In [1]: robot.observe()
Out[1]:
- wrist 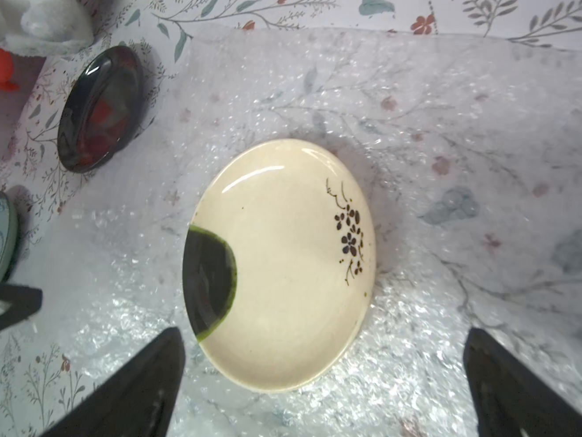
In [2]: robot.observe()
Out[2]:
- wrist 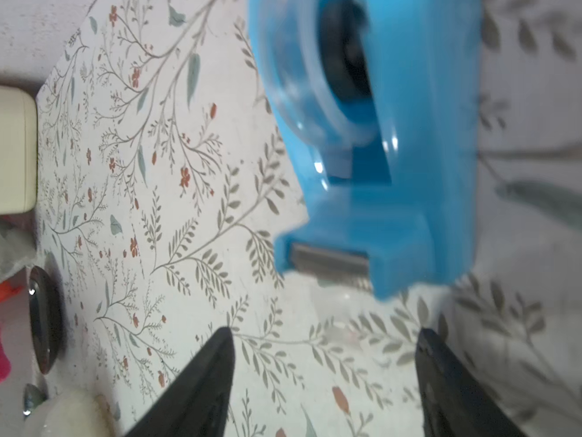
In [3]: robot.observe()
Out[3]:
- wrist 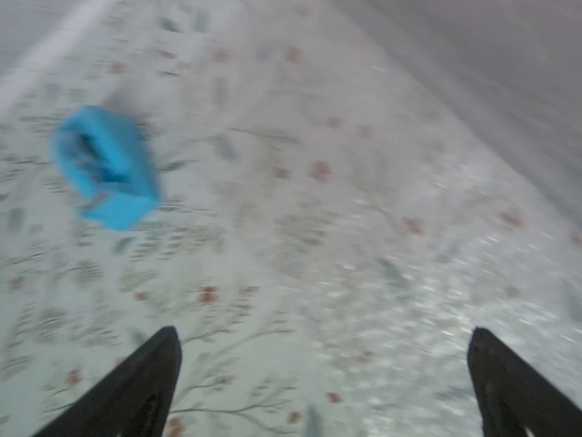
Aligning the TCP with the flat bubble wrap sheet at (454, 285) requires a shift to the right.
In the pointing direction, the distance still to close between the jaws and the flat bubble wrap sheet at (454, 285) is 8.4 cm.
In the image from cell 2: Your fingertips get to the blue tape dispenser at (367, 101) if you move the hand 1.0 cm to the right, 7.1 cm up and 1.1 cm forward.
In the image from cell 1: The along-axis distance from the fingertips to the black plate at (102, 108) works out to 28.6 cm.
